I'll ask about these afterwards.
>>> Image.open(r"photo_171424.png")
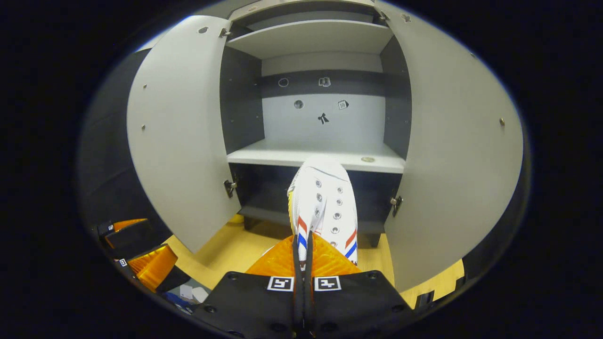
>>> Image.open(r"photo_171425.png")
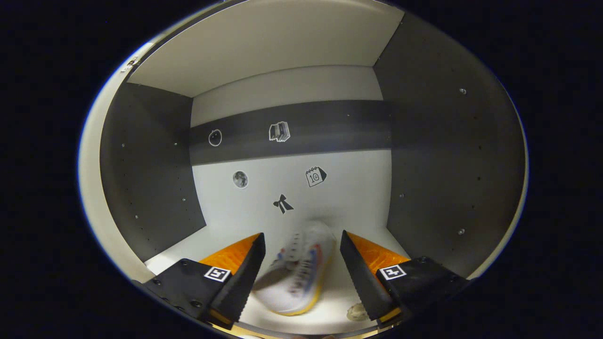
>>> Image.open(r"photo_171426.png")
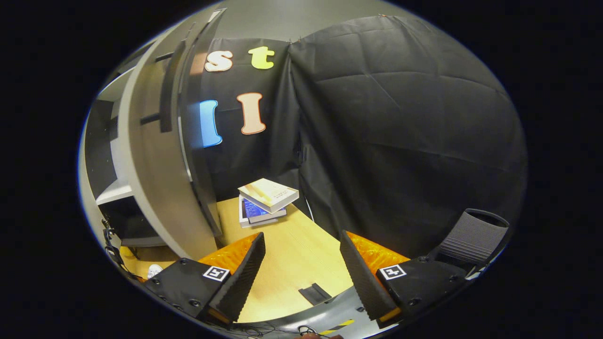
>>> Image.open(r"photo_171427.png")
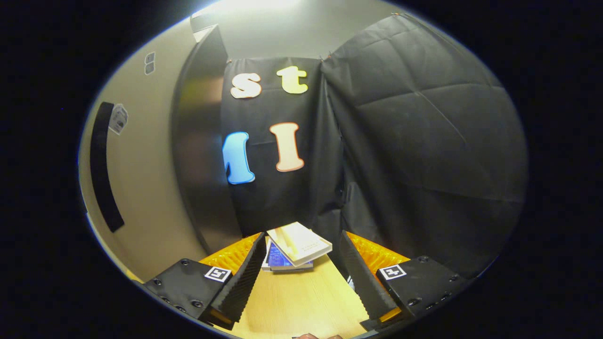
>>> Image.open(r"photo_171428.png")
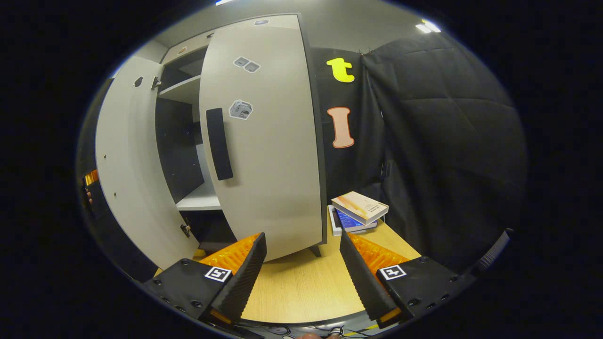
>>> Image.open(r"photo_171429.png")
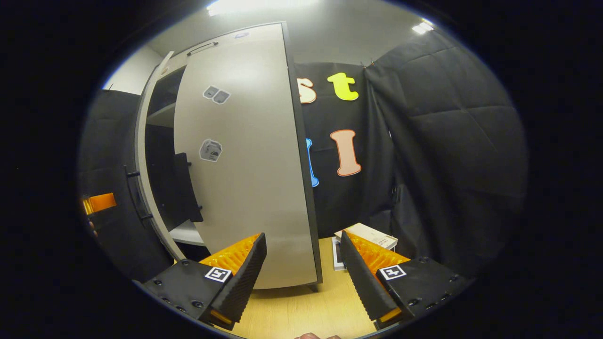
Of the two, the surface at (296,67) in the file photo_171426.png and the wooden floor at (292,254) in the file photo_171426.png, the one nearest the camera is the wooden floor at (292,254) in the file photo_171426.png.
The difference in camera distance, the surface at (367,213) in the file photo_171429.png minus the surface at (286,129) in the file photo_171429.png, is 62.2 centimetres.
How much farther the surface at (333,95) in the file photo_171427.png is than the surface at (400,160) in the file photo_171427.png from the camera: 29.3 centimetres.
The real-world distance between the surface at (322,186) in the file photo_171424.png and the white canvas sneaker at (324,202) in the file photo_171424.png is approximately 2.1 centimetres.
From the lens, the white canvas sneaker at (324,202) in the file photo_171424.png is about 16.2 centimetres away.
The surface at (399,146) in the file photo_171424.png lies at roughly 34.8 centimetres from the camera.
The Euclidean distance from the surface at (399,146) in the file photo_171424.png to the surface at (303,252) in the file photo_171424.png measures 39.6 centimetres.
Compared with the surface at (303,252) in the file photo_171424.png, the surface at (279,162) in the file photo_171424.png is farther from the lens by 24.1 centimetres.
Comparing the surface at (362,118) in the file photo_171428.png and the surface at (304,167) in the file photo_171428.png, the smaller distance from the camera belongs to the surface at (304,167) in the file photo_171428.png.
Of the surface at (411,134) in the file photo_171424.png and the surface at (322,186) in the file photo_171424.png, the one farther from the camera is the surface at (411,134) in the file photo_171424.png.
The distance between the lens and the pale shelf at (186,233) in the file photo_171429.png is 35.2 centimetres.
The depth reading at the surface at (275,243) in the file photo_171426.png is 48.5 centimetres.
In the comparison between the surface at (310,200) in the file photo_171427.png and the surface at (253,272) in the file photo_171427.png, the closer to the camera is the surface at (253,272) in the file photo_171427.png.
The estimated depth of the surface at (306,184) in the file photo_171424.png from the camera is 16.0 centimetres.
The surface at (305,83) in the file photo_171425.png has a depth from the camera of 26.8 centimetres.
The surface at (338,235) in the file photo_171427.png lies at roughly 82.7 centimetres from the camera.
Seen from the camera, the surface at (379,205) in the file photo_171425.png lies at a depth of 28.6 centimetres.
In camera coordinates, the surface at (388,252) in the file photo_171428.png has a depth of 8.8 centimetres.
